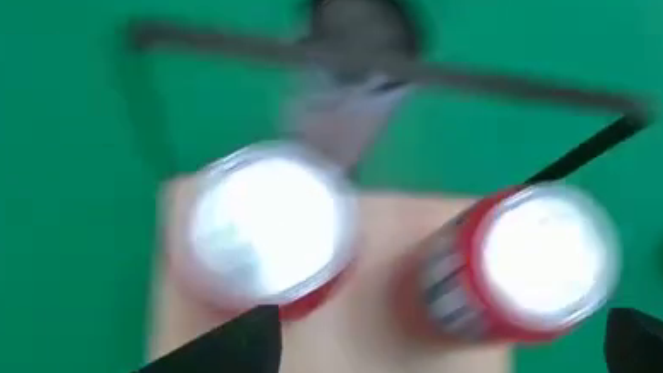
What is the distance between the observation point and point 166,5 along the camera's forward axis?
1.273 feet

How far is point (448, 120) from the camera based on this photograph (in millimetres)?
399

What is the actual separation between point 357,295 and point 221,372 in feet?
0.756

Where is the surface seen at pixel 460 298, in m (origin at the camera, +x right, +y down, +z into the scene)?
(0.050, 0.043, 0.209)

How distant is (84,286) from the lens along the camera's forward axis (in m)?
0.326

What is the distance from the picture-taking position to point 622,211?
1.314 feet

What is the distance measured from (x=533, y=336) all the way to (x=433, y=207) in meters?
0.122

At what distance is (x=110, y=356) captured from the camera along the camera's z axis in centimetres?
31.6

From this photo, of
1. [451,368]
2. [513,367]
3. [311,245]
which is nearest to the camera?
[311,245]

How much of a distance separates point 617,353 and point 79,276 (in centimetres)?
30.4

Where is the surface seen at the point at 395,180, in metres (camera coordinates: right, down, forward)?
(0.044, -0.004, 0.375)

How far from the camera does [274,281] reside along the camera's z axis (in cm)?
18.0

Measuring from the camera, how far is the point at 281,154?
19.4 centimetres

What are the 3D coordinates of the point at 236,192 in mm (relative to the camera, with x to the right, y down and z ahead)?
(-30, 2, 187)

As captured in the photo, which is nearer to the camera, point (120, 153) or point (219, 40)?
point (219, 40)

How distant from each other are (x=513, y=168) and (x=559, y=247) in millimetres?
203

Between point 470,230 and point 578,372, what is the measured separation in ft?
0.711

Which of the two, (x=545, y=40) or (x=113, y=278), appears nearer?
(x=113, y=278)

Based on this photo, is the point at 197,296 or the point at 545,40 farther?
the point at 545,40

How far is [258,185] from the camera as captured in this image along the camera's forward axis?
0.189 meters

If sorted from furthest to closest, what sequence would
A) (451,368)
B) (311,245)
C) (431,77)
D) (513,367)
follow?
(513,367)
(451,368)
(431,77)
(311,245)

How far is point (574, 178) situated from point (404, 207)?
16.7 cm

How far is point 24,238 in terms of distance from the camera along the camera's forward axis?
12.97 inches
